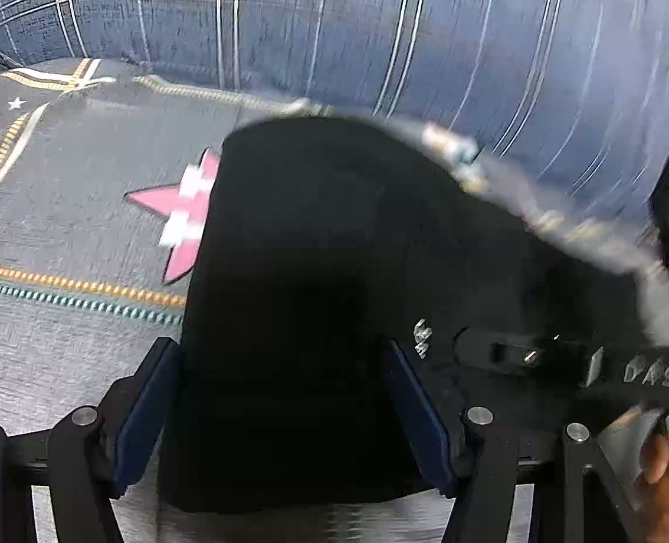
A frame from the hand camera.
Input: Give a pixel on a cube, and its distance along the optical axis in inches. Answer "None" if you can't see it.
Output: None
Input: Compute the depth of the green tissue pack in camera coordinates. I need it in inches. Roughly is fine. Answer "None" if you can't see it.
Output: None
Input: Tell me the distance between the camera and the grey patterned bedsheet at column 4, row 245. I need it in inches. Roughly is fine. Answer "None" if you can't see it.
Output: 5 inches
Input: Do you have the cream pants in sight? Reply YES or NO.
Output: NO
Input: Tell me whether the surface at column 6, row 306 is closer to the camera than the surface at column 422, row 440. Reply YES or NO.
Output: NO
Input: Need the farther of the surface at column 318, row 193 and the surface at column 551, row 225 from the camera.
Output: the surface at column 551, row 225
